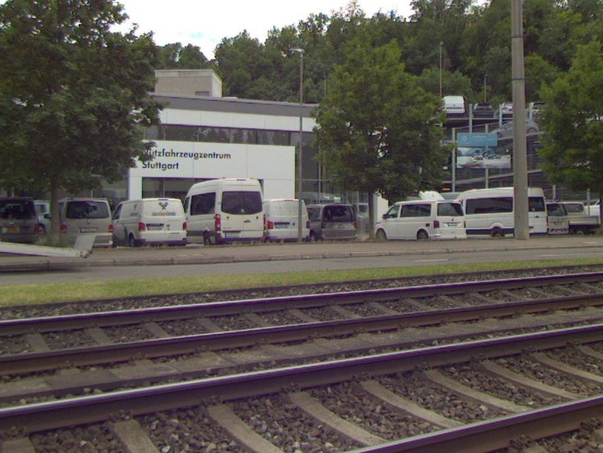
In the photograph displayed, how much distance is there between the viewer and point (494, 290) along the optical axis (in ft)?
34.8

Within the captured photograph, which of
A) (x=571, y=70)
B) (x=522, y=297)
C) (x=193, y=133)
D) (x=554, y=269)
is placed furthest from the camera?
(x=193, y=133)

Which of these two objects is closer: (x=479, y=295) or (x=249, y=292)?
(x=249, y=292)

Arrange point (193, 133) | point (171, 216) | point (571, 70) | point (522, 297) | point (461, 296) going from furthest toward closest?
1. point (193, 133)
2. point (571, 70)
3. point (171, 216)
4. point (461, 296)
5. point (522, 297)

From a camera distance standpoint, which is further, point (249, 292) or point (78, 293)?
point (249, 292)

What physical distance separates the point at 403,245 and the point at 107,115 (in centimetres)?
980

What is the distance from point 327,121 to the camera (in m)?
23.8

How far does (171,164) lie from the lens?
33.6 metres

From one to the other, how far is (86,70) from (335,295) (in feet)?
42.1

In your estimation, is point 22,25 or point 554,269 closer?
point 554,269

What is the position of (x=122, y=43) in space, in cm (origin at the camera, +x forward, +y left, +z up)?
(1814, 509, 497)

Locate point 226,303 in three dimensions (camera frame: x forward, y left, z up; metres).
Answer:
(8.33, 0.96, -0.92)

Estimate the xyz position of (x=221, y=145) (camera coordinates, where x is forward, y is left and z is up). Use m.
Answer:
(34.85, 4.32, 4.17)

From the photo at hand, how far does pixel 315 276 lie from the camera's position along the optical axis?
10367mm

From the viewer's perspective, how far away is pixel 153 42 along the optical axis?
2015 cm

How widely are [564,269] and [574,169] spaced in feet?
63.5

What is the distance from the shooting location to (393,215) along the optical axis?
31032mm

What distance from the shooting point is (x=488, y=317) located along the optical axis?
8403mm

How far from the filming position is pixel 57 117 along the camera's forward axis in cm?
1846

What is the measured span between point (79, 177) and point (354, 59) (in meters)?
10.9

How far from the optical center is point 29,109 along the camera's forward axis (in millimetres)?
17053

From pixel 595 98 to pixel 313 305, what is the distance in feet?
80.9

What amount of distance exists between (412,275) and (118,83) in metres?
12.8
